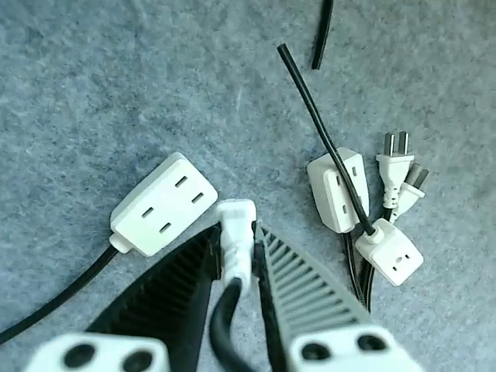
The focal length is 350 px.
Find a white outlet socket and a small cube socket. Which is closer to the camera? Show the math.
White outlet socket: pixel (163, 204), depth: about 17.9 cm
Small cube socket: pixel (392, 255), depth: about 24.2 cm
Comparison: 17.9 < 24.2
Closer to the camera: white outlet socket
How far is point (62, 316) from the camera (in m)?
0.186
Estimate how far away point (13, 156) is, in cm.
15.6
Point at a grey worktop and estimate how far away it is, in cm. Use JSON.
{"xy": [93, 78], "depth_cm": 16.0}
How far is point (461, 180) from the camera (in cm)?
29.0
